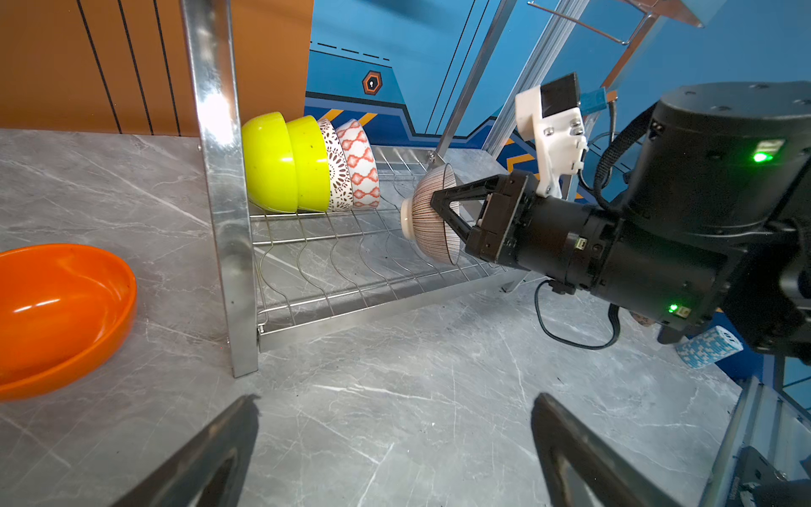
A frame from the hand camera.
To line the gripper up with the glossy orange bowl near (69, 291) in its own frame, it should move 10.5 inches to the left and 1.8 inches down.
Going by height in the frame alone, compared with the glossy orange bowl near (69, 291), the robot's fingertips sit lower.
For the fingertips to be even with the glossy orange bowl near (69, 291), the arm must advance 5.1 inches.
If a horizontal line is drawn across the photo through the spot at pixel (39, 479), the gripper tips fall above it.
